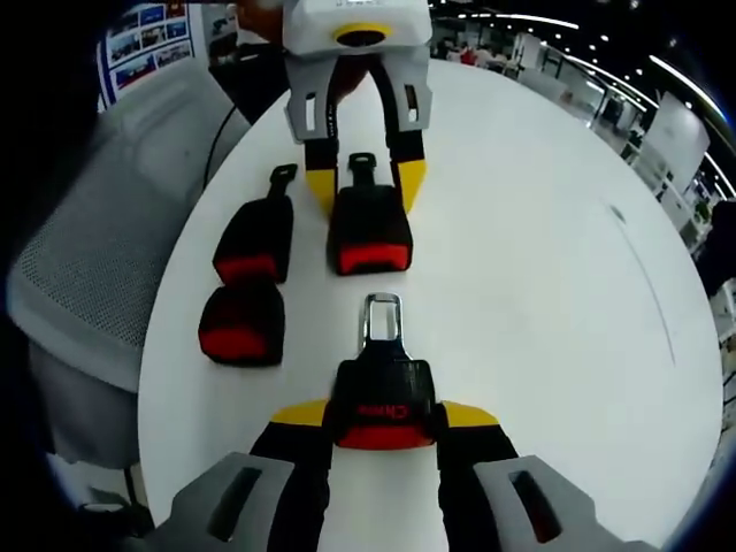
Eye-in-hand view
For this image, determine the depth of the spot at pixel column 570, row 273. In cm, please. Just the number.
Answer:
18.7
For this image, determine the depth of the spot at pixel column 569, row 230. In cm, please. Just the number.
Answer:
21.9
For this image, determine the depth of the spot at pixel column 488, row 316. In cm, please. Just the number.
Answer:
16.3
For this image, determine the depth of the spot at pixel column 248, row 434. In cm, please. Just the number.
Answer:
11.7
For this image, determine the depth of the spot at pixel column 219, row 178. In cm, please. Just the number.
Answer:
24.5
